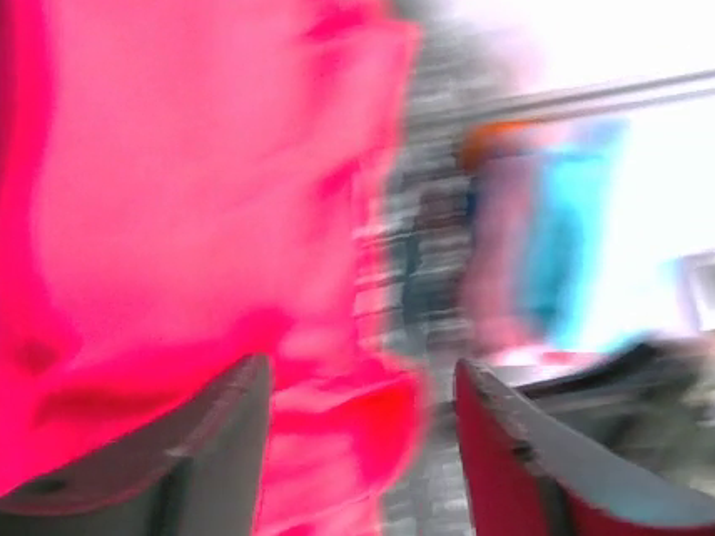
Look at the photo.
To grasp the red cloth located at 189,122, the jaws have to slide left.
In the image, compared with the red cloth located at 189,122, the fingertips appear lower.
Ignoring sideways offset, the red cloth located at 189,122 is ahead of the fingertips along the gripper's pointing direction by 0.130m.
